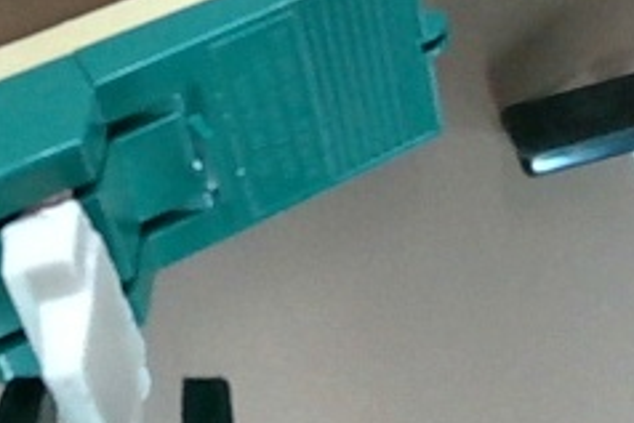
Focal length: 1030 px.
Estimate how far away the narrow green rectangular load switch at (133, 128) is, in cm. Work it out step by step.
Physical size ≈ 5.0 cm
Edges: (90, 15), (182, 257)
Size in the image = sqrt((182 - 90)^2 + (257 - 15)^2) = 259 px
Distance from the camera = focal length * physical size / size in the image = 1030 * 5.0 / 259 = 19.9 cm
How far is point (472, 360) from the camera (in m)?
0.275
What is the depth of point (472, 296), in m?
0.268
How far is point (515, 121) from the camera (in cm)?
24.6
